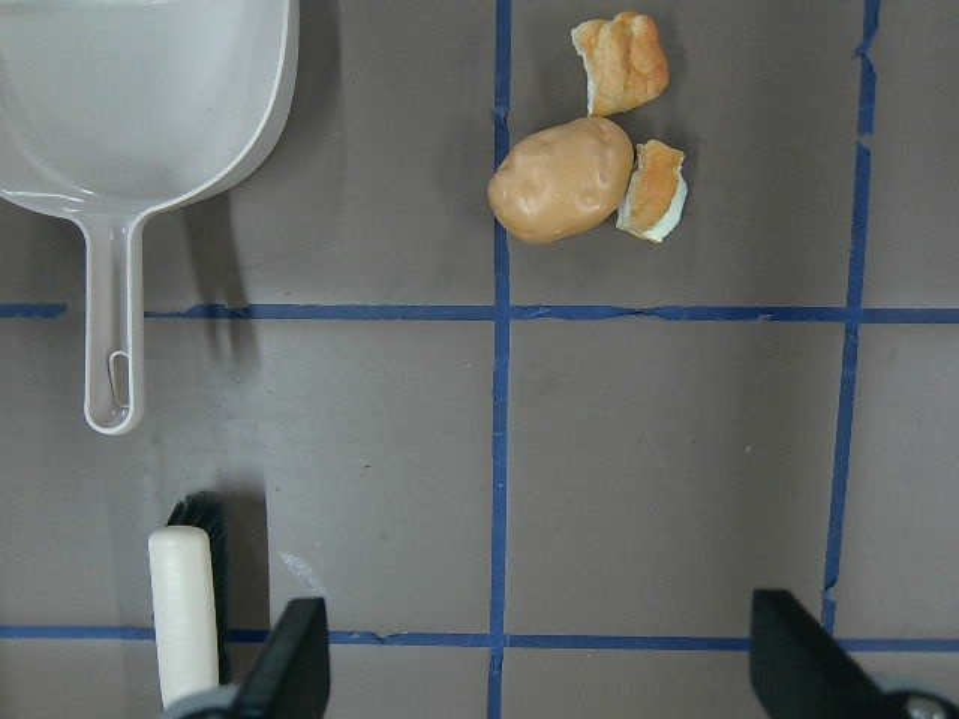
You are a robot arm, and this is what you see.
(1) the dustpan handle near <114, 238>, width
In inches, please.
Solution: 1.2 in
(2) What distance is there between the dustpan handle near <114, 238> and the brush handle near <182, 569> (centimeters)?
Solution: 21.1 cm
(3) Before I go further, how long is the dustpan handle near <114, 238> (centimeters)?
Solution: 12.7 cm
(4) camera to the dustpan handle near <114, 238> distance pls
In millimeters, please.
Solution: 408 mm
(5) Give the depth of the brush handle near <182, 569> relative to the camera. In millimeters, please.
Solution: 447 mm
